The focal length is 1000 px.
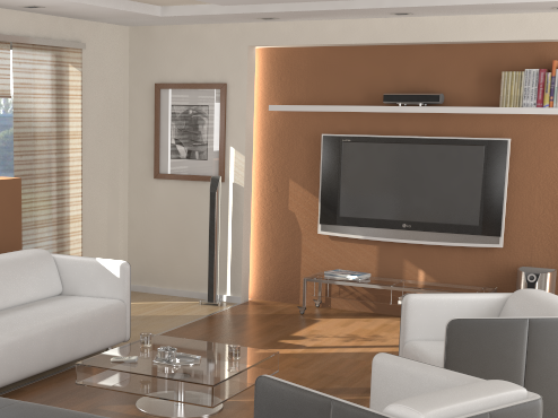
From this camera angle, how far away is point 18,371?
6.06m

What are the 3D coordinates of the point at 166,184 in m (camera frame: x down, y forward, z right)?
(-0.23, 9.44, -1.06)

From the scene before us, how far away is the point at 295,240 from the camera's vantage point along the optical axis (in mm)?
9236

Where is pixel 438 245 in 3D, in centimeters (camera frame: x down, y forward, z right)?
(32, 873, 135)

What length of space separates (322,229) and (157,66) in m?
2.16

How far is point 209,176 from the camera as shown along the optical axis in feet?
30.3

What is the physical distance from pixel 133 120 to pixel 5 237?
2.21 metres

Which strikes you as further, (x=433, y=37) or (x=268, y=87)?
(x=268, y=87)

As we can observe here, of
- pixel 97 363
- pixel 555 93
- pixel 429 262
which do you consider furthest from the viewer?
pixel 429 262

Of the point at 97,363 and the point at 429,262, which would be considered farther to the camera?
the point at 429,262

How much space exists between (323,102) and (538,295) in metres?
3.46

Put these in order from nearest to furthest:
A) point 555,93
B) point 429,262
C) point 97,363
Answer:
point 97,363, point 555,93, point 429,262

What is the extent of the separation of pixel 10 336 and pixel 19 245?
2.03 meters

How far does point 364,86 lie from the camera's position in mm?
8879

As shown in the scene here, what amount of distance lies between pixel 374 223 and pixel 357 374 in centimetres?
225

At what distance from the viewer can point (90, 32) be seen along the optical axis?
8883mm

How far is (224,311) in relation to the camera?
8832 mm

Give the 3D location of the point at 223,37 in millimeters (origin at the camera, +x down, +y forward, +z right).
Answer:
(-1521, 9094, -507)

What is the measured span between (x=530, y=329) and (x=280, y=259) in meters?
3.91

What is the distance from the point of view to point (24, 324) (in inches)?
246

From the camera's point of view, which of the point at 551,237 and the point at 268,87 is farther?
the point at 268,87

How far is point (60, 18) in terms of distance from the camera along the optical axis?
8451mm

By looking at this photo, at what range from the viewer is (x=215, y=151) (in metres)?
9.20
